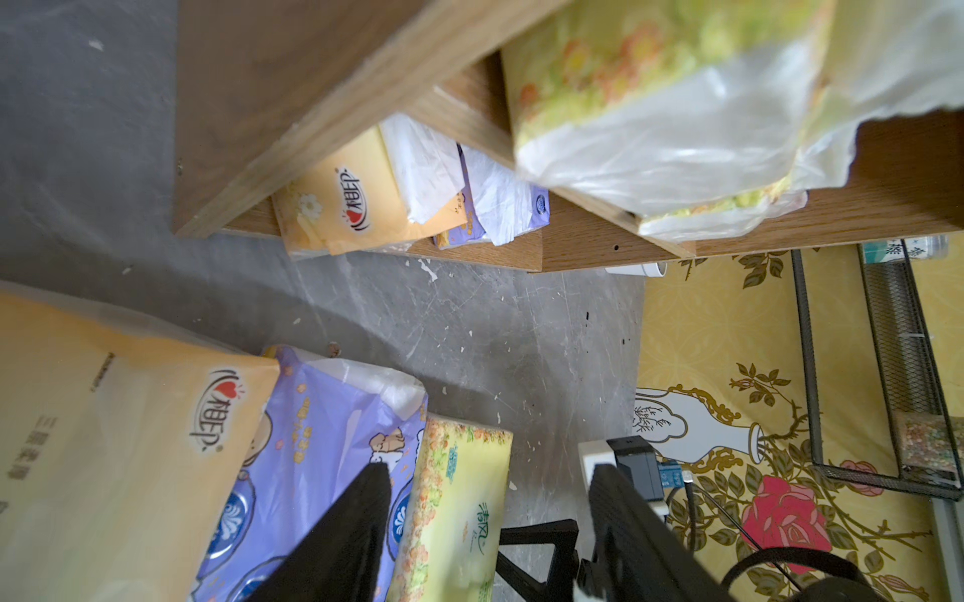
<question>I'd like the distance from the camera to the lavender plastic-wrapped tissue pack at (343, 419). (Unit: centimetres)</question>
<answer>16.8 centimeters</answer>
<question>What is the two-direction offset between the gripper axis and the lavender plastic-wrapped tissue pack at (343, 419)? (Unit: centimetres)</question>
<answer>7.1 centimeters to the left; 4.1 centimeters down</answer>
